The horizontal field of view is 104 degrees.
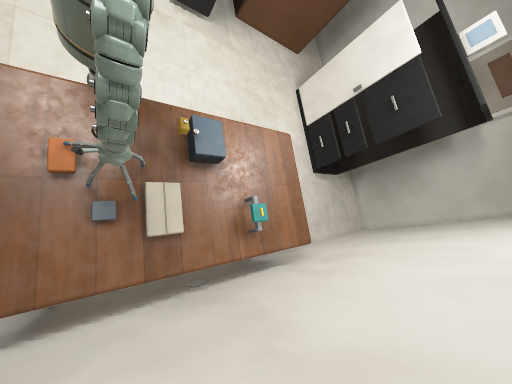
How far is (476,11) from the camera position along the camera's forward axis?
2367mm

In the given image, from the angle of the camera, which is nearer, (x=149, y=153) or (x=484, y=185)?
(x=149, y=153)

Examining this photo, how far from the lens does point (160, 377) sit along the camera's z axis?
0.358 metres

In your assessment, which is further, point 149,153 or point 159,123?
point 159,123

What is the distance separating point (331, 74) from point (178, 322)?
3104 millimetres

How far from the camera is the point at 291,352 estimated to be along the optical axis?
0.372 meters

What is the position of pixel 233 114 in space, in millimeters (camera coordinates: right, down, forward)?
(-261, -901, 2339)

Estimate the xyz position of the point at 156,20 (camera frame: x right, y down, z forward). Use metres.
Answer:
(-1.012, -1.744, 2.047)

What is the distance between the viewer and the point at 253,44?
2.897 metres

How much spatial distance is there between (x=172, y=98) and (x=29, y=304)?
1.835 m

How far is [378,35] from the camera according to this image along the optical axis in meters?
2.214

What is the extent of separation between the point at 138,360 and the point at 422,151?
357.7 cm

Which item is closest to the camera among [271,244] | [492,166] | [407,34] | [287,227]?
[271,244]

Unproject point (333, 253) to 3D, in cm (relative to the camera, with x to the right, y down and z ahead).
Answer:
(55.3, 43.9, 143.7)

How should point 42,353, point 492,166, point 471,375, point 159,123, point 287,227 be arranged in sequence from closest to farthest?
point 471,375 → point 42,353 → point 159,123 → point 287,227 → point 492,166

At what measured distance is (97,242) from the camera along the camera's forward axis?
2.269 feet

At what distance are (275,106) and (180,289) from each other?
2568 mm

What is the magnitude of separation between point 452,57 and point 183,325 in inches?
133.17

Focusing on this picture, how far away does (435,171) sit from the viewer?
266.3 centimetres

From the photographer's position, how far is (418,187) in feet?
9.211

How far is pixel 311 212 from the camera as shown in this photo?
8.924ft

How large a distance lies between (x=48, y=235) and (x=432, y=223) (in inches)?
142.10

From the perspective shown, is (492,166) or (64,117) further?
(492,166)
